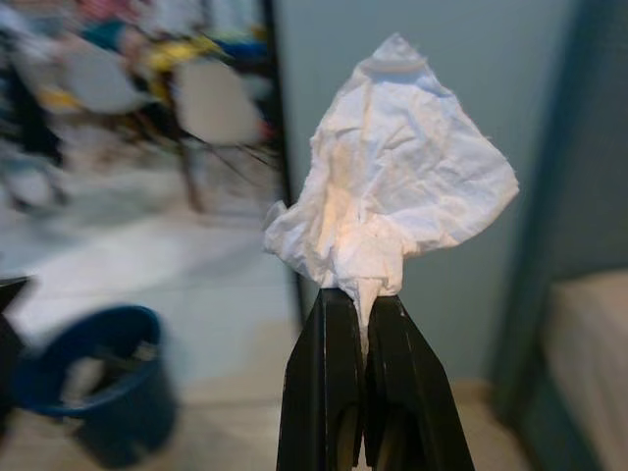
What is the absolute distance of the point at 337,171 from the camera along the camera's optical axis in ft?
0.400

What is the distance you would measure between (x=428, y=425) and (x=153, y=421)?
0.970 m

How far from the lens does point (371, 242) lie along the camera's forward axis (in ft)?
0.344

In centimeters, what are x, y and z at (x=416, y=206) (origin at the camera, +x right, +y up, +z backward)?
(3.1, 0.7, -11.9)

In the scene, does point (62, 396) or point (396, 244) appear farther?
point (62, 396)

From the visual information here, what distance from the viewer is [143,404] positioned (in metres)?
0.832

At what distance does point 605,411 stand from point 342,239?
640 mm

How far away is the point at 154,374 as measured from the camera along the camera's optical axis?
33.90 inches

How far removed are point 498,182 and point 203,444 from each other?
1.064 metres

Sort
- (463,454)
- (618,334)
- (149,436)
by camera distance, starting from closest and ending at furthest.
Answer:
(463,454), (618,334), (149,436)

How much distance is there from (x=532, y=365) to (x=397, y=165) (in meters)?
0.831

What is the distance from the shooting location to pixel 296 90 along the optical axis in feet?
1.942

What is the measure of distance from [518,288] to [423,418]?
792 millimetres

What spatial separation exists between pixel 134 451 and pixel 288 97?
0.836m

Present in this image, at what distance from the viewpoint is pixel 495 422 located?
924mm

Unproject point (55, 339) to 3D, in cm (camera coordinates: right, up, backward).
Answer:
(-59.9, -25.0, -91.8)

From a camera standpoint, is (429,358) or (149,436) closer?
(429,358)

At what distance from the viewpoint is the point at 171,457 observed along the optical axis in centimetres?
95.5

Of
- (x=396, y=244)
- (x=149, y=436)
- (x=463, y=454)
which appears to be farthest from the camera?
(x=149, y=436)

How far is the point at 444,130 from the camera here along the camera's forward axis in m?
0.119

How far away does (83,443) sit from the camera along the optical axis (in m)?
0.843

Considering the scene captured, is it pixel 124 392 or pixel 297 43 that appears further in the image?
pixel 124 392

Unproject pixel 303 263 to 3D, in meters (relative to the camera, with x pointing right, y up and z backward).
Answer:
(-0.003, -0.009, -0.110)
